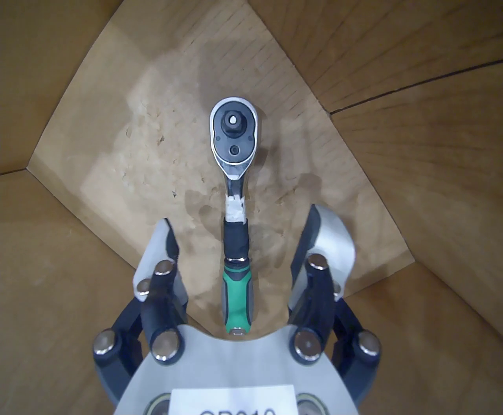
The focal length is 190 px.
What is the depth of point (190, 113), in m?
0.14
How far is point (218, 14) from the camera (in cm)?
11.8
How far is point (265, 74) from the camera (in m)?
0.13
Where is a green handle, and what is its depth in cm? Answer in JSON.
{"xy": [243, 298], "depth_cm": 13.2}
